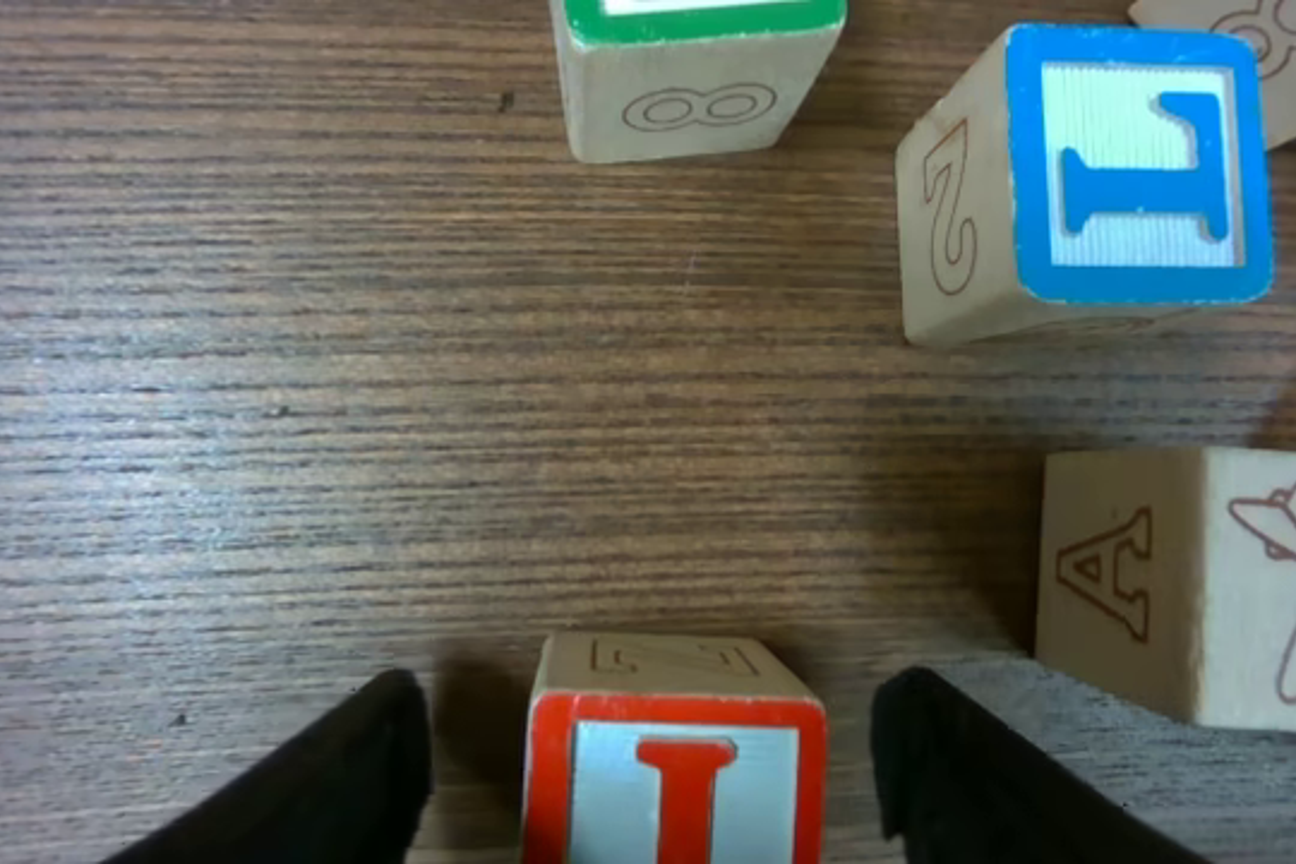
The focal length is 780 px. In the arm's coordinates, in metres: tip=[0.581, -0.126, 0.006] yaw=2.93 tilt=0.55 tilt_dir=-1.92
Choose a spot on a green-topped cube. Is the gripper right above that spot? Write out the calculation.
Green-topped cube: at (694, 73)
Where the gripper would land: (658, 709)
Offset right in the image: about 0.003 m
Offset up in the image: about 0.073 m
Image right, in the arm's axes = (cos(yaw), sin(yaw)) = (cos(2.93), sin(2.93)) = (-0.978, 0.210)
Image up, in the arm's axes = (-sin(yaw), cos(yaw)) = (-0.210, -0.978)
Move = offset right * image right + offset up * image up = 0.003 * (-0.978, 0.210) + 0.073 * (-0.210, -0.978) = (-0.018, -0.071) m
Target = tip + move = (0.581, -0.126) + (-0.018, -0.071) = (0.563, -0.197) m
Length of the move = sqrt((-0.018)^2 + (-0.071)^2) = 0.073 m
Lined up (within 0.02 m)? 0.073 >= 0.02, so no
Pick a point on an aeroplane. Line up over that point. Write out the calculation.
Aeroplane: at (1239, 589)
Where the gripper would land: (658, 709)
Offset right in the image: about 0.062 m
Offset up in the image: about 0.016 m
Image right, in the arm's axes = (cos(yaw), sin(yaw)) = (cos(2.93), sin(2.93)) = (-0.978, 0.210)
Image up, in the arm's axes = (-sin(yaw), cos(yaw)) = (-0.210, -0.978)
Move = offset right * image right + offset up * image up = 0.062 * (-0.978, 0.210) + 0.016 * (-0.210, -0.978) = (-0.064, -0.003) m
Target = tip + move = (0.581, -0.126) + (-0.064, -0.003) = (0.517, -0.129) m
Length of the move = sqrt((-0.064)^2 + (-0.003)^2) = 0.064 m
Lined up to begin with (within 0.02 m)? 0.064 >= 0.02, so no
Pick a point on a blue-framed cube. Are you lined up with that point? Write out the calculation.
Blue-framed cube: at (1119, 181)
Where the gripper would land: (658, 709)
Offset right in the image: about 0.048 m
Offset up in the image: about 0.061 m
Image right, in the arm's axes = (cos(yaw), sin(yaw)) = (cos(2.93), sin(2.93)) = (-0.978, 0.210)
Image up, in the arm's axes = (-sin(yaw), cos(yaw)) = (-0.210, -0.978)
Move = offset right * image right + offset up * image up = 0.048 * (-0.978, 0.210) + 0.061 * (-0.210, -0.978) = (-0.060, -0.050) m
Target = tip + move = (0.581, -0.126) + (-0.060, -0.050) = (0.521, -0.176) m
Length of the move = sqrt((-0.060)^2 + (-0.050)^2) = 0.078 m
Lined up (within 0.02 m)? 0.078 >= 0.02, so no
